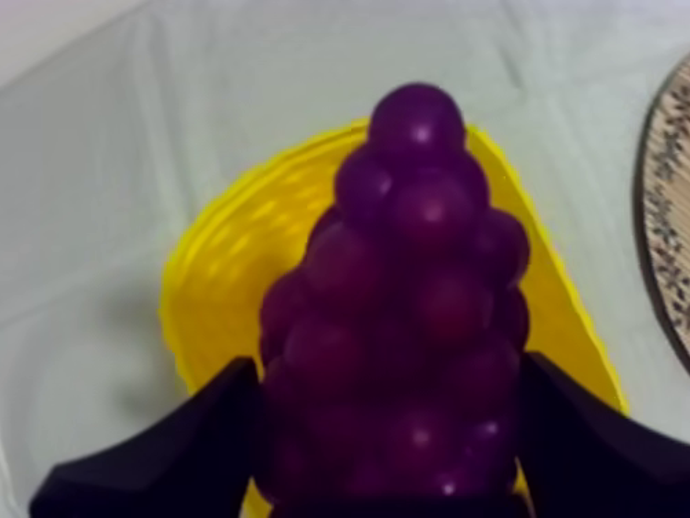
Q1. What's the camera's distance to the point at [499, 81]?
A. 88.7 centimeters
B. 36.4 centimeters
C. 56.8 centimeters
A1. B.

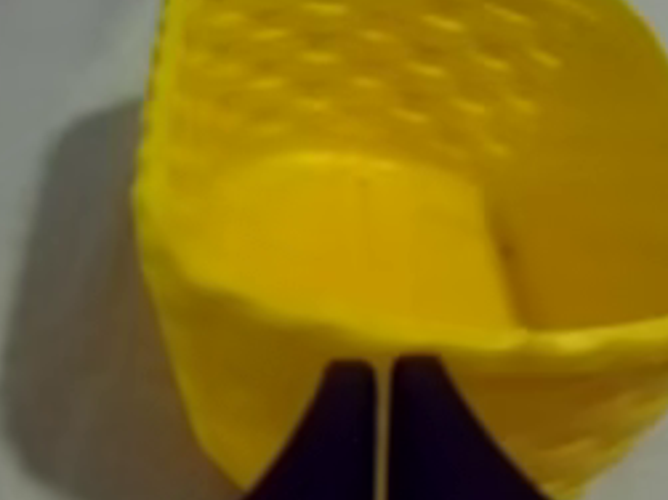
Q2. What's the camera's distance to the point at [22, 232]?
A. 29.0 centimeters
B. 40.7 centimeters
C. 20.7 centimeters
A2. B.

